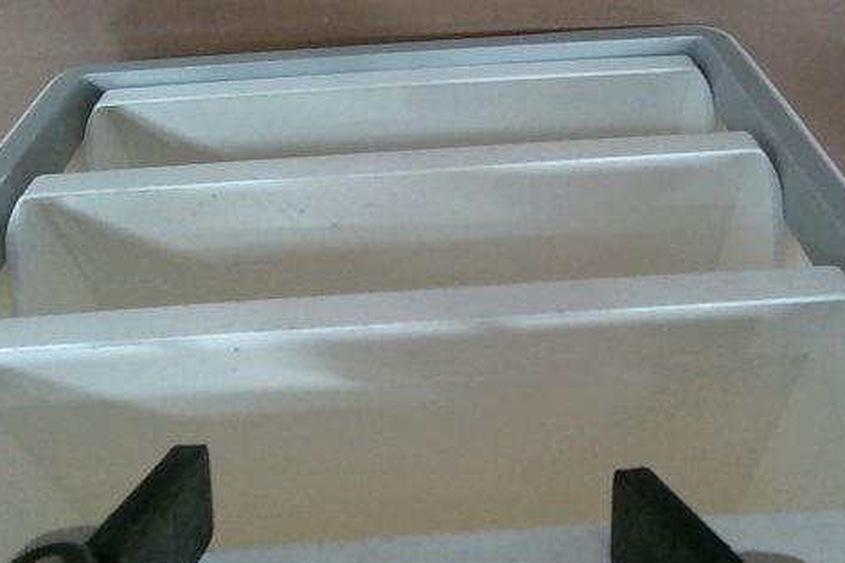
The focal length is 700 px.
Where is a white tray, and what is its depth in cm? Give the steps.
Pixel: (457, 216)
Edge pixels: (7, 246), (778, 197)
Apparent size = √((778 - 7)² + (246 - 197)²) = 773 px
True size ≈ 25.5 cm
Depth = focal length × true size / apparent size = 700 × 25.5 / 773 = 23.1 cm
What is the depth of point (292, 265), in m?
0.25
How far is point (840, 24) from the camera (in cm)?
30.0
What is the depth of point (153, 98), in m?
0.29
